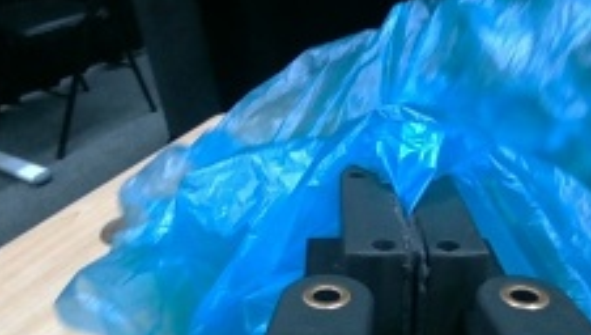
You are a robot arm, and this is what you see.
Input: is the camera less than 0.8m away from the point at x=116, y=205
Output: yes
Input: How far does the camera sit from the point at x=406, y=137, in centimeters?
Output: The point at x=406, y=137 sits about 11cm away.
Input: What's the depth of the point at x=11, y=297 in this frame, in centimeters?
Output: 48cm.
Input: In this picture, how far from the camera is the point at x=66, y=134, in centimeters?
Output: Close to 208cm.
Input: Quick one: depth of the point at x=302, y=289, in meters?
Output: Estimated at 0.07m.
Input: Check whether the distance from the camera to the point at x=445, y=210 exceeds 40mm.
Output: yes
